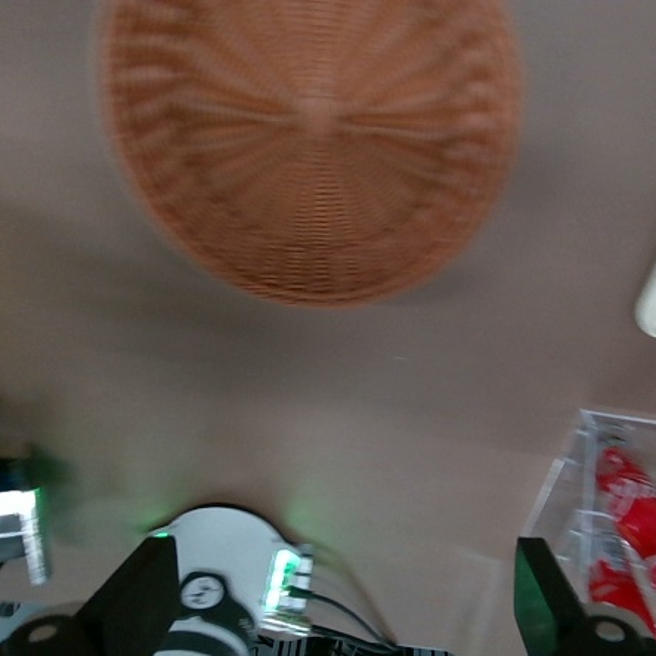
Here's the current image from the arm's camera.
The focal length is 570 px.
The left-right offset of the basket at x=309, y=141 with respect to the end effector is 5 centimeters to the left.
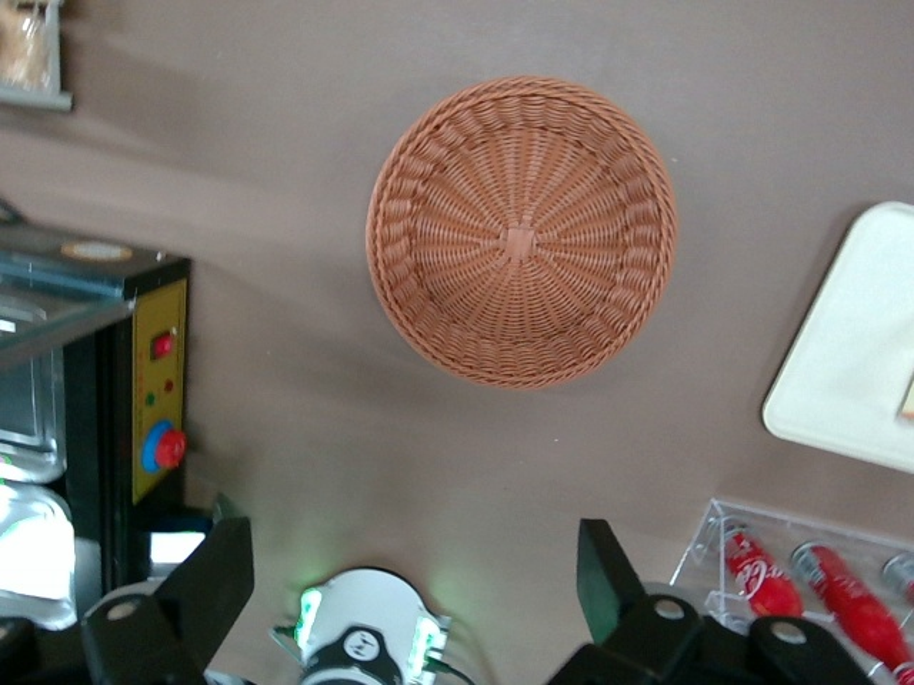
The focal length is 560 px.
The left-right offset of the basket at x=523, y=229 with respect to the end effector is 8 centimeters to the right.
